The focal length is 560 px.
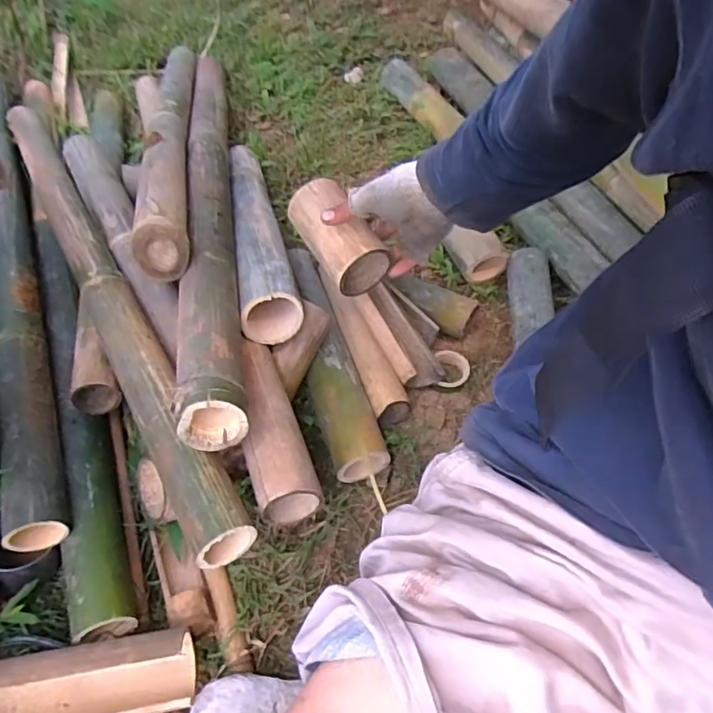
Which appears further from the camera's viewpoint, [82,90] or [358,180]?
[82,90]

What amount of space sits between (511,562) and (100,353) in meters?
0.536

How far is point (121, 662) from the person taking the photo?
488mm

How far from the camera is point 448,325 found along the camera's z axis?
0.816 meters

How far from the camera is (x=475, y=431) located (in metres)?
0.441

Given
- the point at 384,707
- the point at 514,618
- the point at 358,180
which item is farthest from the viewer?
the point at 358,180

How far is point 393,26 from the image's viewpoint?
5.276 ft

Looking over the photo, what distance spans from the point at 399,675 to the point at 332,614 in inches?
2.67

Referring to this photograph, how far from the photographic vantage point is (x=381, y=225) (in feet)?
2.280

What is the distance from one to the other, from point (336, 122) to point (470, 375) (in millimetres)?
756

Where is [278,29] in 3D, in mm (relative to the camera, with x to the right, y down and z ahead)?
(-225, -940, 1595)

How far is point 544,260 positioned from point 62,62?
49.13 inches

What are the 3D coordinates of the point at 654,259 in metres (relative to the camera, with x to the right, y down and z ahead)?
(0.097, -0.032, 0.182)

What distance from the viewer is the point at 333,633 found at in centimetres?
37.1

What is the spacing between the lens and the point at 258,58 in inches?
57.06

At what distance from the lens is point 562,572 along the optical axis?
0.368m

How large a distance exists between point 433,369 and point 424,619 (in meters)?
0.428

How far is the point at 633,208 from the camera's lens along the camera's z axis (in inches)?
33.11

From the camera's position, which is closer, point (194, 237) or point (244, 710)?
point (244, 710)

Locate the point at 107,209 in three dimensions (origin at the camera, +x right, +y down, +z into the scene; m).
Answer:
(-0.371, -0.219, 0.826)

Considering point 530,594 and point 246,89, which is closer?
point 530,594

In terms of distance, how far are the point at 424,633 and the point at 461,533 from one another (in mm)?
70

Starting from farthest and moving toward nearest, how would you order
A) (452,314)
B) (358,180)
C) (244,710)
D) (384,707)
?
(358,180) → (452,314) → (244,710) → (384,707)
